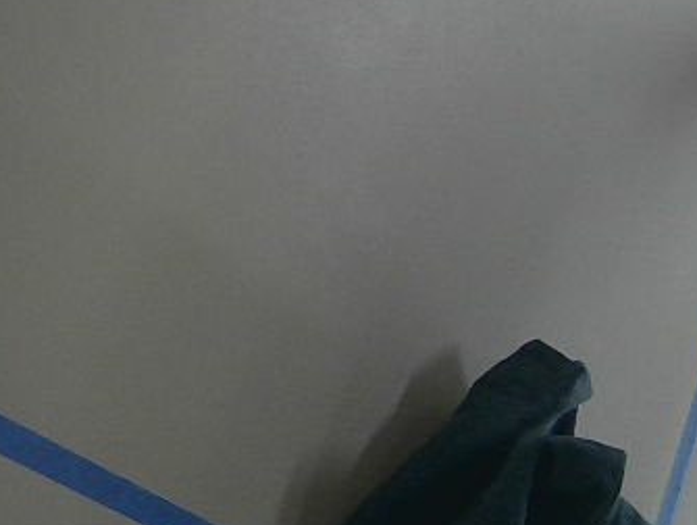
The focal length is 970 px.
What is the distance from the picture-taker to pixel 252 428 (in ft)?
1.125

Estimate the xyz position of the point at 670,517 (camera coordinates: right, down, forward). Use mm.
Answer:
(151, 119, 471)

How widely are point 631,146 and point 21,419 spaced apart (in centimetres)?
30.4

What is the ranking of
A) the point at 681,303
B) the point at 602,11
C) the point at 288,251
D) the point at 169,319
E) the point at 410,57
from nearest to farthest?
the point at 169,319 < the point at 288,251 < the point at 410,57 < the point at 602,11 < the point at 681,303

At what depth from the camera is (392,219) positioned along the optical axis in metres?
0.378

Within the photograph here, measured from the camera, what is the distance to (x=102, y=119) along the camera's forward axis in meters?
0.310

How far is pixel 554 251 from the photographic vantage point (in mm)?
429

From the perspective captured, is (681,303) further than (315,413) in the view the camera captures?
Yes

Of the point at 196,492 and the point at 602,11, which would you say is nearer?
the point at 196,492

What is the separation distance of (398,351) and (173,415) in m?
0.096

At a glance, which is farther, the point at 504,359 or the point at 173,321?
the point at 504,359

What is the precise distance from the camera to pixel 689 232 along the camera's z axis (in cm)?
48.6

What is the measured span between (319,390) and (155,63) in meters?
0.132

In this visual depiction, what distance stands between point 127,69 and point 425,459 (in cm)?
18.0

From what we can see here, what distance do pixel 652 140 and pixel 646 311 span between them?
0.082 m

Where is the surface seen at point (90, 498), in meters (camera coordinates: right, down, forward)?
(-0.081, 0.074, 0.309)

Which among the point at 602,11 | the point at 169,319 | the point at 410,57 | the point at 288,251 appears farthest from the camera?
the point at 602,11

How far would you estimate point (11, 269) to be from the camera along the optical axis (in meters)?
0.294

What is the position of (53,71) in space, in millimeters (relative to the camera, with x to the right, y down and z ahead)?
(-93, -60, 300)

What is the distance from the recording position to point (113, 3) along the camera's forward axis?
0.312 meters

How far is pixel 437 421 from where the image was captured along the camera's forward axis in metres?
0.393

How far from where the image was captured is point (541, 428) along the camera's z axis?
0.377 m

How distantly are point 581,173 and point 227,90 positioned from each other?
0.183 meters
